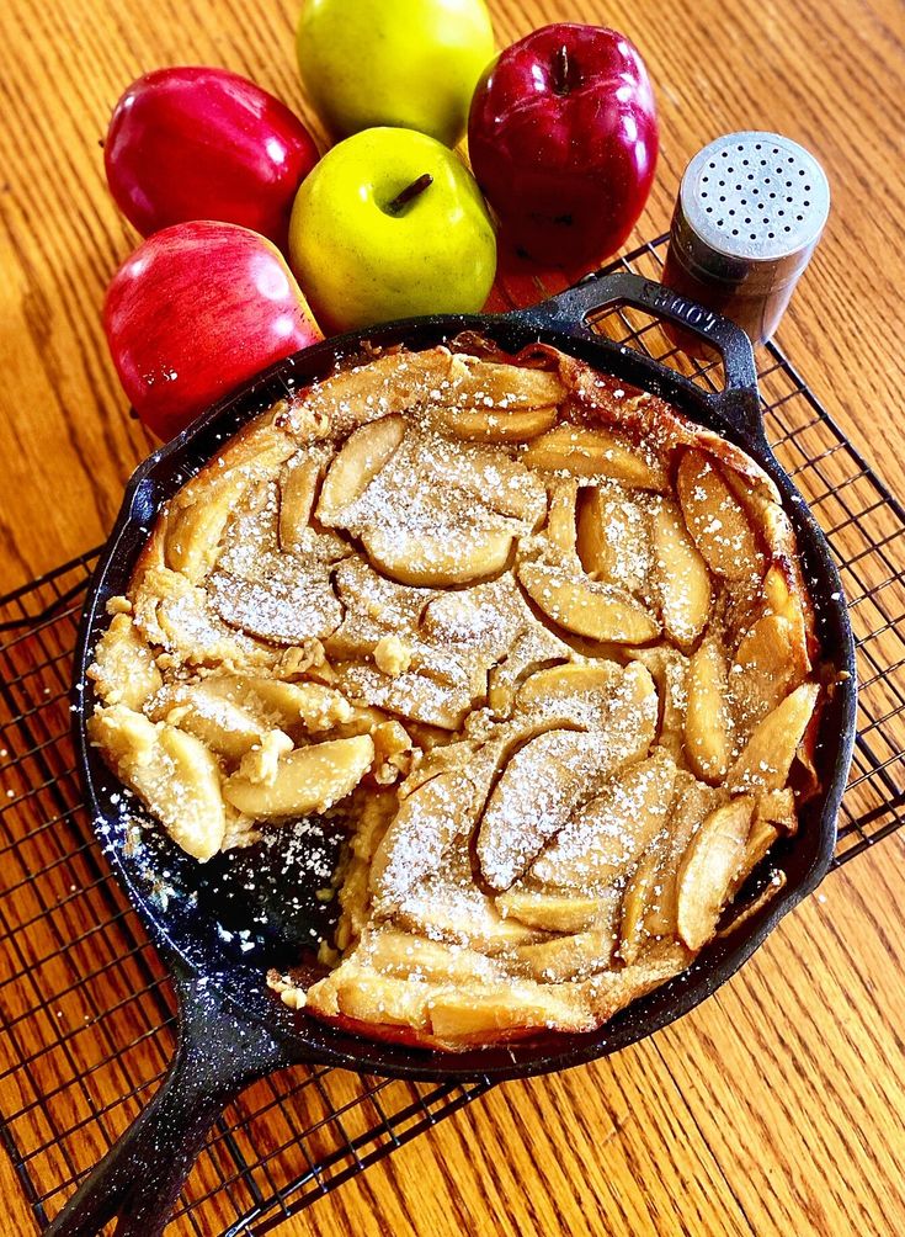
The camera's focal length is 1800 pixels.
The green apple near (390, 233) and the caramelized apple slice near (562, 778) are 8.0 in apart.
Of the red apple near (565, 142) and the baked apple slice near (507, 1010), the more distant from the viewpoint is the red apple.
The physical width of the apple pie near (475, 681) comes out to 9.1 in.
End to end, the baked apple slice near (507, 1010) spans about 1.9 in.
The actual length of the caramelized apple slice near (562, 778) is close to 3.2 in.
